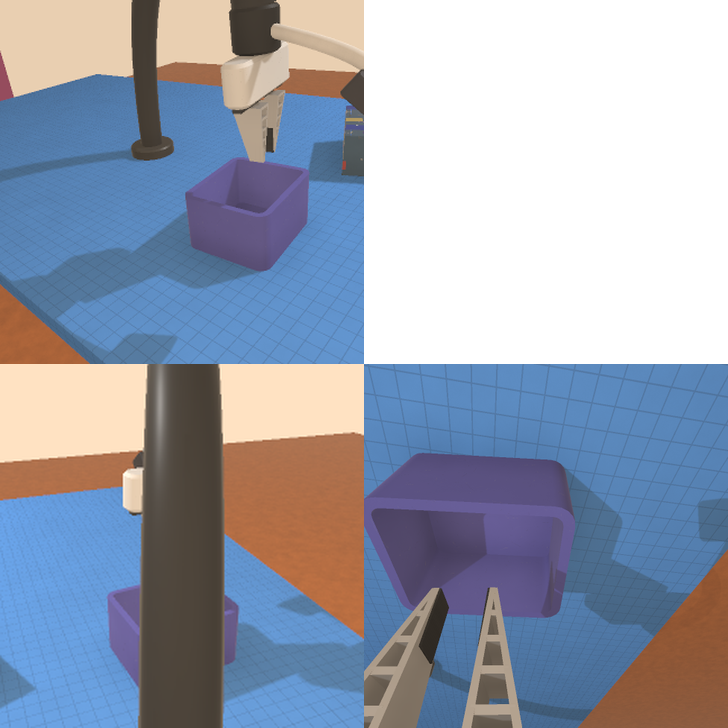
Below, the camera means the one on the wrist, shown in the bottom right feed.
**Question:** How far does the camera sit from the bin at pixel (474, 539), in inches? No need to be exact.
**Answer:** roughly 10 in

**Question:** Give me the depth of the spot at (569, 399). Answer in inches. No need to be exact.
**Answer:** roughly 7 in

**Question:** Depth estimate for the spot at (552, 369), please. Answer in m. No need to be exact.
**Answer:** roughly 0.16 m

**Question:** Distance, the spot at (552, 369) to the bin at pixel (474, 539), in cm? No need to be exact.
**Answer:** roughly 17 cm

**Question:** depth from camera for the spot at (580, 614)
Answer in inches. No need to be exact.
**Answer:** roughly 14 in

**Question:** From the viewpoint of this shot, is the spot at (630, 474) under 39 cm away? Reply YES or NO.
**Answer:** YES

